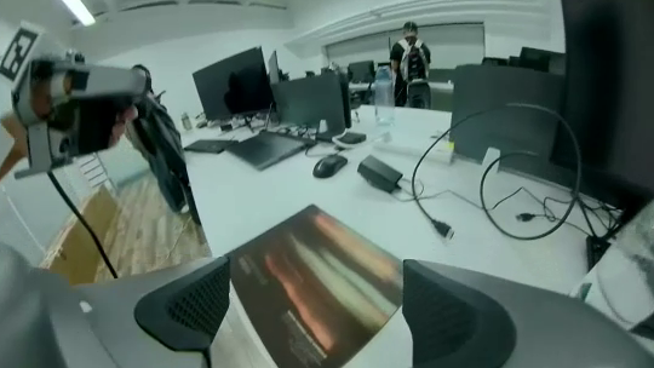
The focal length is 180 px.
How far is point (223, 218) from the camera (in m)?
0.368
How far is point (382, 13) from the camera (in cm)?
236.6
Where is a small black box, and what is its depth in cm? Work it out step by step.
Location: (377, 173)
Opposite edges: (361, 163), (397, 186)
Size in pixels = sqrt((397 - 361)^2 + (186 - 163)^2) = 43 px
Actual size: about 8.7 cm
Distance from the camera = focal length * actual size / size in pixels = 180 * 8.7 / 43 = 36.4 cm
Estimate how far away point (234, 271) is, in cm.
24.5
